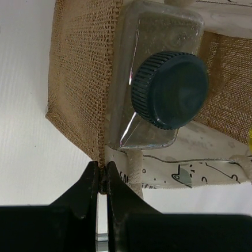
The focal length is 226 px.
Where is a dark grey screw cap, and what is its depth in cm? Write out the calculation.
Pixel: (167, 86)
Edges: (151, 122), (188, 53)
Apparent span = √((188 - 151)² + (122 - 53)²) = 78 px
Real span ≈ 3.4 cm
Distance from the camera = focal length × real span / apparent span = 226 × 3.4 / 78 = 9.9 cm
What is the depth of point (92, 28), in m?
0.126
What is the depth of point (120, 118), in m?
0.113
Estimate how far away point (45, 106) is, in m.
0.262
